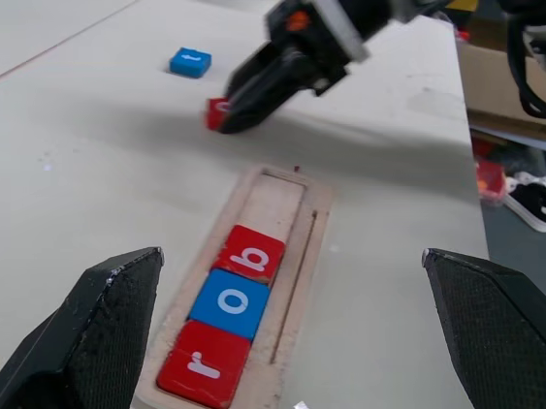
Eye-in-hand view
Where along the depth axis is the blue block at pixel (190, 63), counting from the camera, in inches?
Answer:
approximately 13.1 inches
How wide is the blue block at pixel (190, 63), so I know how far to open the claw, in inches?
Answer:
approximately 1.3 inches
